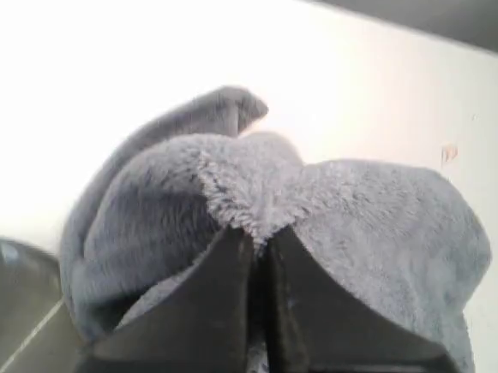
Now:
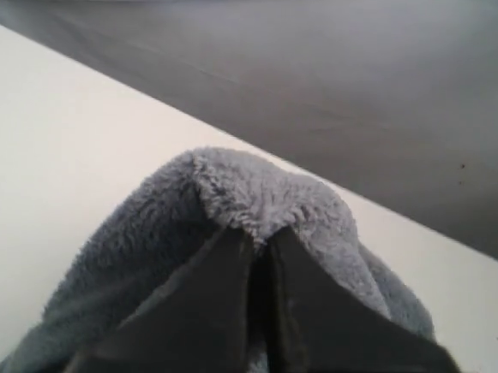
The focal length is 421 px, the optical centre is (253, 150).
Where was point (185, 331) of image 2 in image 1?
on the gripper
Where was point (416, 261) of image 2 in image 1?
[405, 65]
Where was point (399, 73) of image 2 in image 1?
out of view
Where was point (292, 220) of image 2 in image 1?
moved
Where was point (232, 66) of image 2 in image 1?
out of view
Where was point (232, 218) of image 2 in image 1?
moved
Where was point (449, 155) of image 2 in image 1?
out of view
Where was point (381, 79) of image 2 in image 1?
out of view
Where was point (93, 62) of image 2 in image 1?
out of view
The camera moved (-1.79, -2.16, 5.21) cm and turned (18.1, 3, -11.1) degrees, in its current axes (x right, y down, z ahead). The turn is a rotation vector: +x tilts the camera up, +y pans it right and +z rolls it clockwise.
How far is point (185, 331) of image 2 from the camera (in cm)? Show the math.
In image 1: it moves with the camera, so can't triangulate
Depth ≈ 6.1 cm
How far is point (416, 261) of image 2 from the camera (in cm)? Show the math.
In image 1: (405, 65)
Lens distortion: small
With the camera's turn undone = (405, 65) rotated by (-18.1, -3, 11.1) degrees = (381, 227)
Parallax in x = 381 - 416 = -35 px
Pixels from centre = 381 - 253 = 128 px
Depth = (focal length * move right - pixels from centre * move ahead) / parallax = (421 * (-1.79) - 128 * 5.21) / (-35) = (-753.59 - 666.88) / (-35) = -1420.47 / (-35) = 40.6 cm
